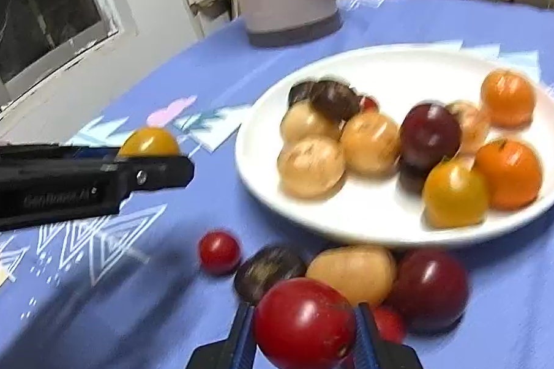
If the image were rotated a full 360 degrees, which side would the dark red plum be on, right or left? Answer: right
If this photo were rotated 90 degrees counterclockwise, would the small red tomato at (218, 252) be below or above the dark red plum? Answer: below
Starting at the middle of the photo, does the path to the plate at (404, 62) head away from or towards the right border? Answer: towards
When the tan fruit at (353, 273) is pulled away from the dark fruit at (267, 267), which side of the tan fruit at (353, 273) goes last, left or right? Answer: left
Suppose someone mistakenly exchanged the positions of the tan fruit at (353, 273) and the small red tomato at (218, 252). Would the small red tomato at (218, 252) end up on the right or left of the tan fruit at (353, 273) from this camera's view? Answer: right
